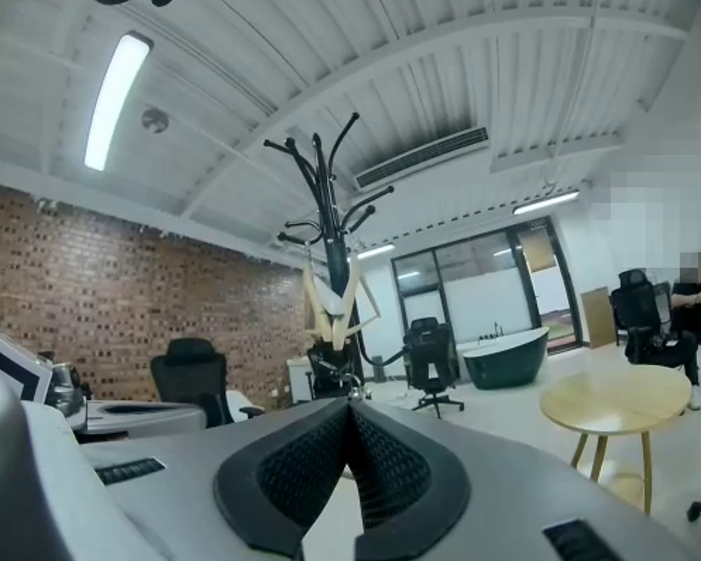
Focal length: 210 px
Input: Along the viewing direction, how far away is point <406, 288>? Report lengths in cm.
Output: 737.4
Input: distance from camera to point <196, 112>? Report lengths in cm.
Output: 206.1
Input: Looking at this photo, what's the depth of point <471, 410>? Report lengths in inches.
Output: 128.2
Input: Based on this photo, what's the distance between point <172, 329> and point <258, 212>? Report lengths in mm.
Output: 2985
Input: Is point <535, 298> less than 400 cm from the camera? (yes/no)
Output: no
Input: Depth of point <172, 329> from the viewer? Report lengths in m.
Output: 3.004
